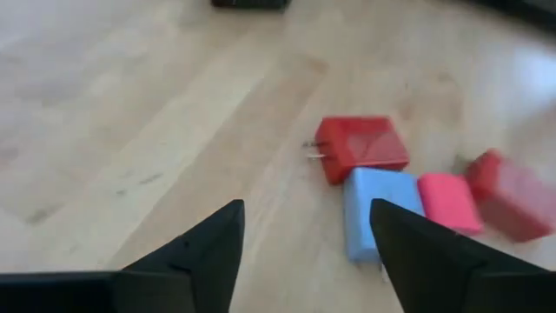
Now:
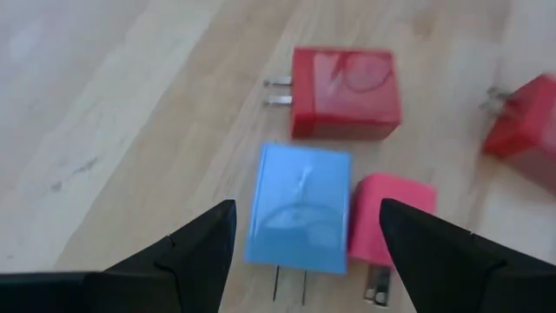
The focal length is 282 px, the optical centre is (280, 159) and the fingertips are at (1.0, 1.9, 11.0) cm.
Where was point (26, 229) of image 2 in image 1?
[90, 225]
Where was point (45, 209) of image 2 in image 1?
[110, 209]
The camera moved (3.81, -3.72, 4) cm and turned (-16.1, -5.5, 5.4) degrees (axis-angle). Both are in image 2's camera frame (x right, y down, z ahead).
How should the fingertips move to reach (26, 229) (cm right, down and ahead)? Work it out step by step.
Match in image 1: (90, 225)
Lens distortion: small
Without the rotation = (90, 225) rotated by (16.1, 5.5, -5.4) degrees = (135, 158)
Disparity in x = 135 - 26 = 109 px
Pixels from centre = 135 - 280 = -145 px
Depth = (focal length * move right - pixels from centre * move ahead) / disparity = (282 * 3.81 - (-145) * 4) / 109 = (1074.42 - (-580)) / 109 = 1654.42 / 109 = 15.2 cm
Right of the camera ~ -13.9 cm
Down from the camera ~ 3.8 cm
Offset = (right, down, depth) - fingertips = (-13.9, 3.8, 15.2) - (1.0, 1.9, 11.0) = (-14.9, 1.9, 4.2) cm
Between the fingers? no
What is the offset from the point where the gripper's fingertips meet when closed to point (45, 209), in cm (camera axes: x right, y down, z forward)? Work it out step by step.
Match in image 1: (110, 209)
Lens distortion: small
Without the rotation = (110, 209) rotated by (16.1, 5.5, -5.4) degrees = (149, 142)
Disparity in x = 149 - 45 = 104 px
Pixels from centre = 149 - 280 = -131 px
Depth = (focal length * move right - pixels from centre * move ahead) / disparity = (282 * 3.81 - (-131) * 4) / 104 = (1074.42 - (-524)) / 104 = 1598.42 / 104 = 15.4 cm
Right of the camera ~ -13.0 cm
Down from the camera ~ 2.7 cm
Offset = (right, down, depth) - fingertips = (-13.0, 2.7, 15.4) - (1.0, 1.9, 11.0) = (-14.0, 0.8, 4.4) cm
Between the fingers? no
